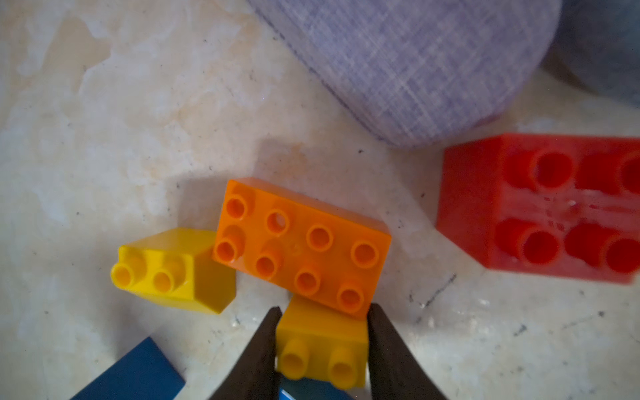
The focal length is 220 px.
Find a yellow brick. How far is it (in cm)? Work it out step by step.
Pixel: (322, 346)
Endpoints: (275, 333), (367, 352)
Size in pixels = √((367 - 275)² + (352 - 333)²) = 94 px
Real size ≈ 3.1 cm
Depth = focal length × real size / size in pixels = 220 × 3.1 / 94 = 7.3 cm
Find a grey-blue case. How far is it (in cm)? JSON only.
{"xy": [415, 62], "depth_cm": 6.0}
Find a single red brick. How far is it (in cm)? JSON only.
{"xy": [540, 204], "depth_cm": 5.4}
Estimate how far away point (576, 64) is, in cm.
7.1
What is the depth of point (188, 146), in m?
0.111
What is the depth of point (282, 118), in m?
0.102
